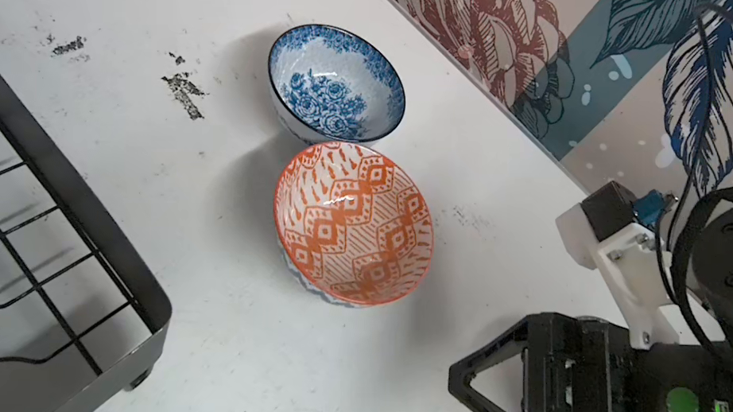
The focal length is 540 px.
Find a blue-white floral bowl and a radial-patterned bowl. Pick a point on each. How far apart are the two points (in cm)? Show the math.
Blue-white floral bowl: at (335, 83), depth ≈ 48.8 cm
Radial-patterned bowl: at (350, 210), depth ≈ 40.7 cm
Gap in the image plane ≈ 9.8 cm
Depth gap = 48.8 - 40.7 = 8.1 cm
Total distance = sqrt(gap in the image plane^2 + depth gap^2) = sqrt(9.8^2 + 8.1^2) = 12.7 cm
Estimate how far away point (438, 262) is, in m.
0.44
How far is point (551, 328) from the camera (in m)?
0.27
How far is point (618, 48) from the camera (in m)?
0.57
